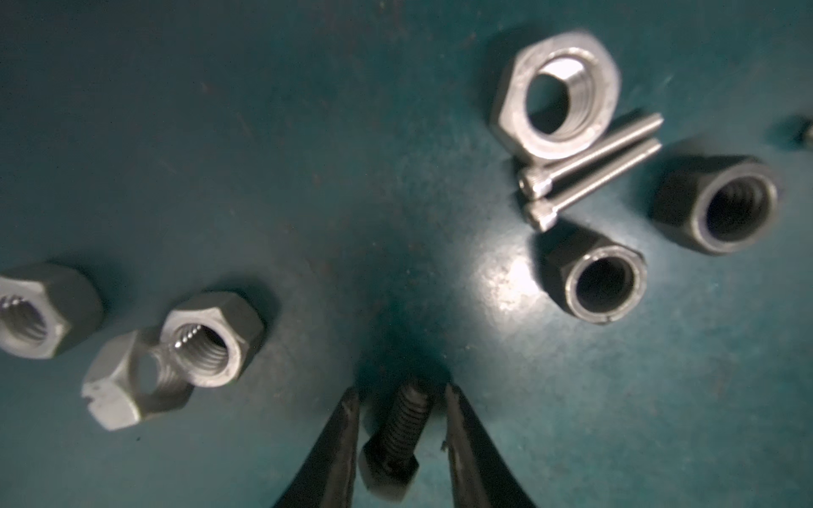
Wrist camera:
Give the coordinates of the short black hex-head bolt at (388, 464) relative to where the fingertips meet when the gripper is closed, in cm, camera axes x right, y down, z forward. (-0.3, 1.4, -0.4)
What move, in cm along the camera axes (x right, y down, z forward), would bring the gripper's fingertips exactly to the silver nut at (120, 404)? (-7.4, -1.1, -1.8)
